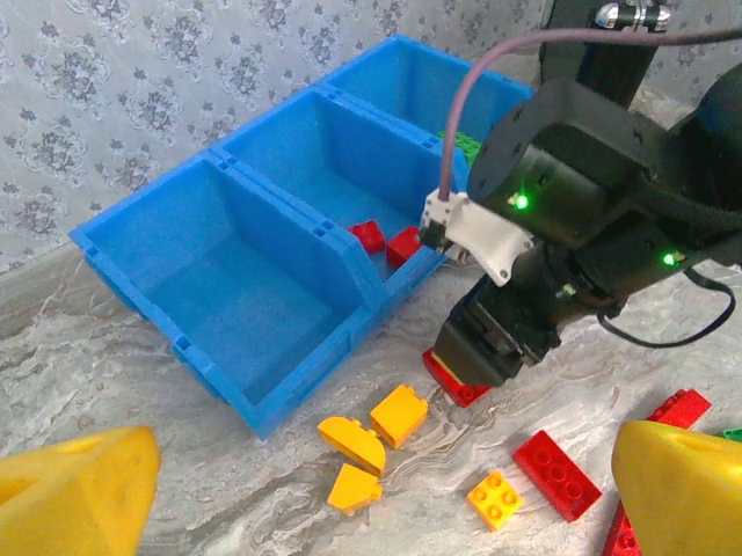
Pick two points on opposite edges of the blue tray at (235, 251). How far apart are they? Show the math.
Actual size ≈ 24.8 cm
Opposite edges: (242, 128), (403, 298)
Size in pixels = √((403 − 242)² + (298 − 128)²) = 234 px
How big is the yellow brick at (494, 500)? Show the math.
Actual size ≈ 3.3 cm
Opposite edges: (478, 515), (510, 487)
Size in pixels = √((510 − 478)² + (515 − 487)²) = 43 px
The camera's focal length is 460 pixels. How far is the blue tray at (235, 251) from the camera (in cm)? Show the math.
Distance = focal length × actual size ÷ size in pixels = 460 × 24.8 ÷ 234 = 48.8 cm
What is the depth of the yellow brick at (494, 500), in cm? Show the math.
Distance = focal length × actual size ÷ size in pixels = 460 × 3.3 ÷ 43 = 35.3 cm
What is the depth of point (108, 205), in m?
0.57
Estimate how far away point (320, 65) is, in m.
0.62
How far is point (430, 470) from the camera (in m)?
0.39
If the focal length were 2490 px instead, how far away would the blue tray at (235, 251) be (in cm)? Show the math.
Distance = focal length × actual size ÷ size in pixels = 2490 × 24.8 ÷ 234 = 263.9 cm
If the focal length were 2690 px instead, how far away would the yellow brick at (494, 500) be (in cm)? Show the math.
Distance = focal length × actual size ÷ size in pixels = 2690 × 3.3 ÷ 43 = 206.4 cm
